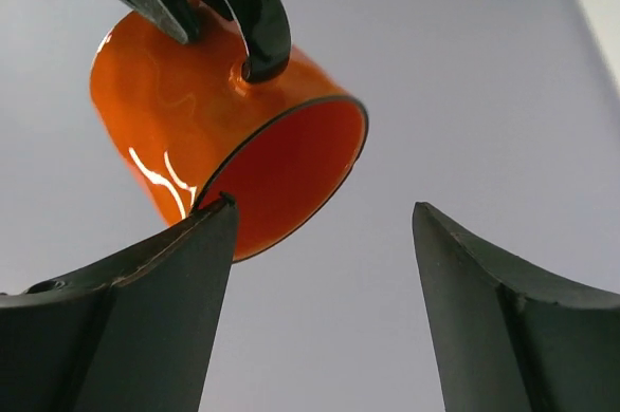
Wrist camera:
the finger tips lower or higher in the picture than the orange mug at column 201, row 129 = lower
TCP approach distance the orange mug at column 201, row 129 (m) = 0.008
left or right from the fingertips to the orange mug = left
